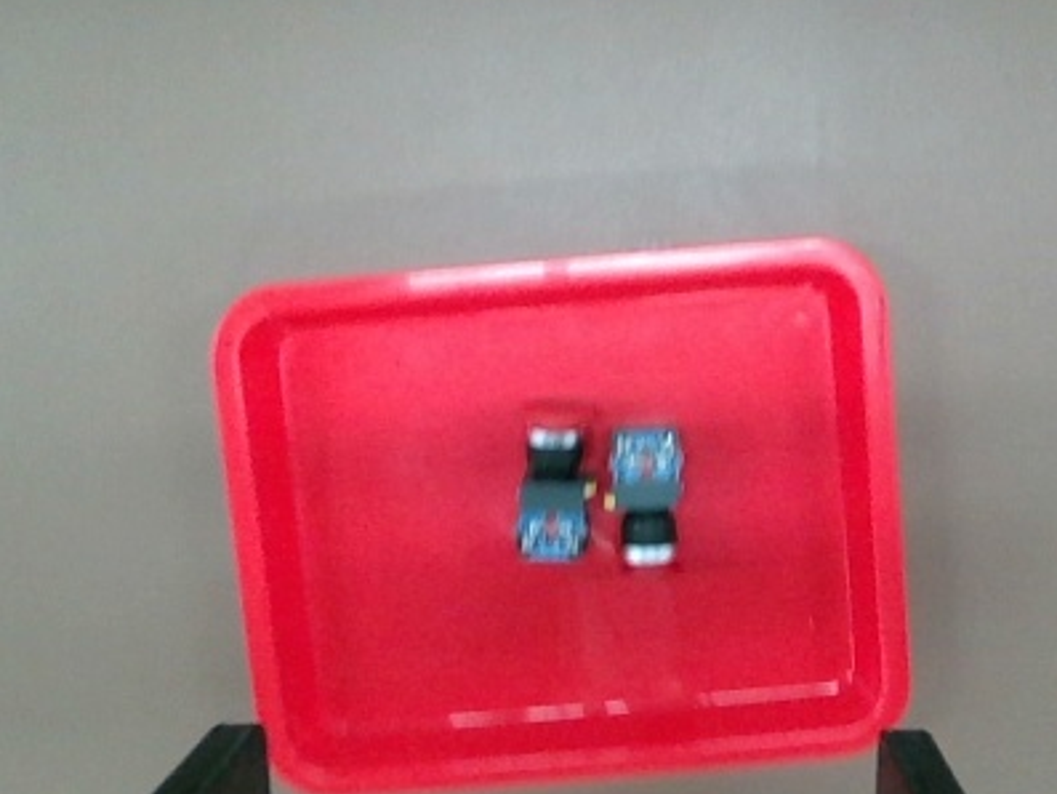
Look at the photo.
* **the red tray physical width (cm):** 33.2
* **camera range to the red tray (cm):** 55.5
